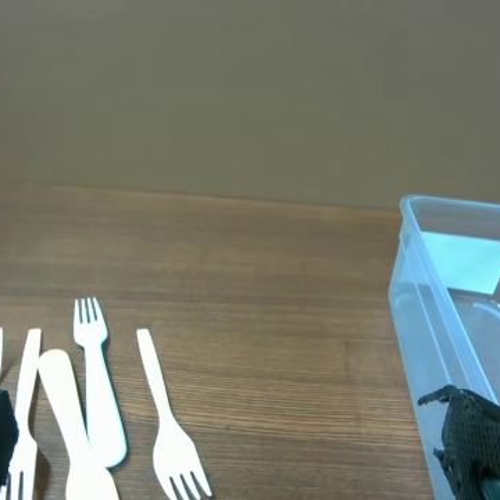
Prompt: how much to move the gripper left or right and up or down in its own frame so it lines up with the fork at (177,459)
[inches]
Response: left by 1.3; down by 6.2

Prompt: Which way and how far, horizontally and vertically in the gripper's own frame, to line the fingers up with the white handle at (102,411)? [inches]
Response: left by 3.3; down by 5.9

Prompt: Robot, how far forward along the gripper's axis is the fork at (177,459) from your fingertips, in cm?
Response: 11.6

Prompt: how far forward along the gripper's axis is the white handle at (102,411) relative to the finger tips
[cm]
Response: 14.6

